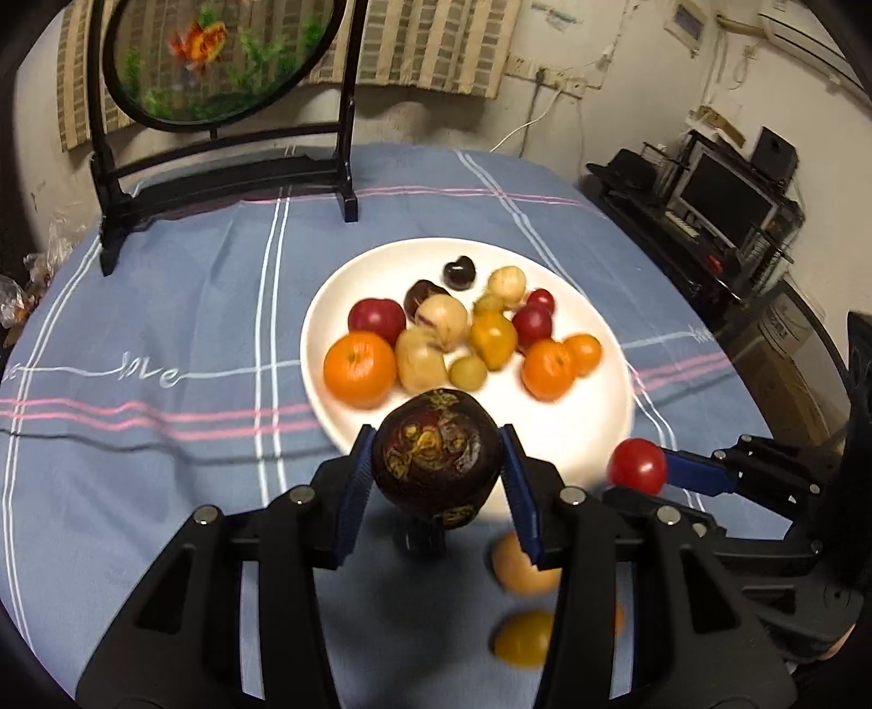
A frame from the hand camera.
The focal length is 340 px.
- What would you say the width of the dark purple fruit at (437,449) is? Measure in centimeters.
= 4.3
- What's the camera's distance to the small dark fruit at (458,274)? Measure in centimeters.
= 30.3
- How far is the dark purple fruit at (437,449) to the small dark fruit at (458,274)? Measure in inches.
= 8.8
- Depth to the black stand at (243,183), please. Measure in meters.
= 0.346
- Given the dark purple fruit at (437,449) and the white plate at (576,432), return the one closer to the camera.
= dark purple fruit
